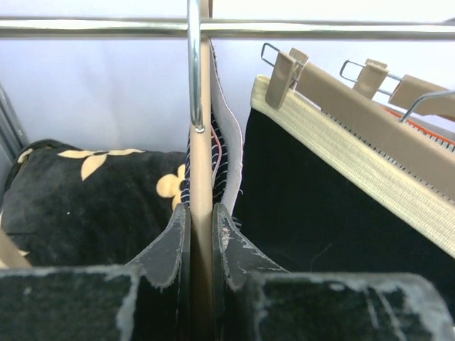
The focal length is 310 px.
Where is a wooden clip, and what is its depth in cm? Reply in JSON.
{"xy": [373, 72], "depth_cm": 28.8}
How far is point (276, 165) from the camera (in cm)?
35.0
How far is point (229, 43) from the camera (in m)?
0.512
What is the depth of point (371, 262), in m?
0.303
